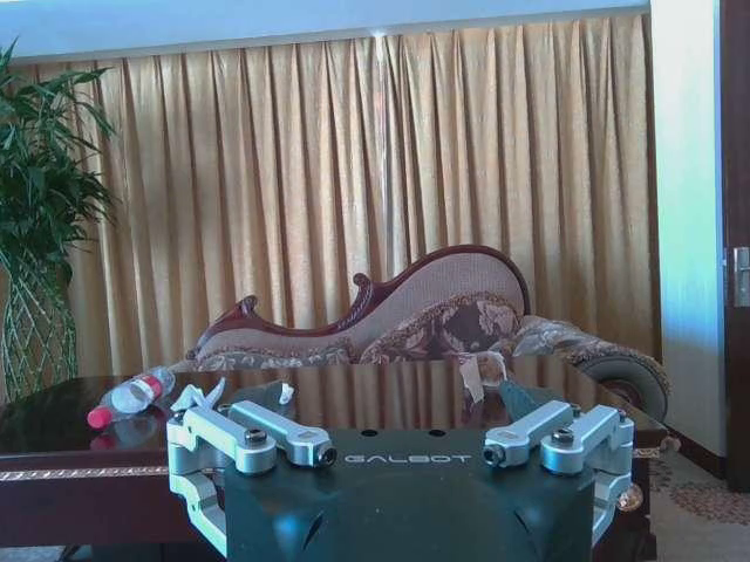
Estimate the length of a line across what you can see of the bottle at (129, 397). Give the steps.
Actual size ≈ 6.0 cm
Edge pixels: (123, 383), (137, 413)
Size in the image = √((137 − 123)² + (413 − 383)²) = 33 px
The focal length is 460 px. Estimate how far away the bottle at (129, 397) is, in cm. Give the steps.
Distance from the camera = focal length × actual size ÷ size in the image = 460 × 6.0 ÷ 33 = 83.6 cm
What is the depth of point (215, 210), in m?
2.814
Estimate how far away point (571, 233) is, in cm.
276.9
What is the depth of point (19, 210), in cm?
207.6
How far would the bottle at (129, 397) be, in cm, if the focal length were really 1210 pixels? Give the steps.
Distance from the camera = focal length × actual size ÷ size in the image = 1210 × 6.0 ÷ 33 = 220.0 cm
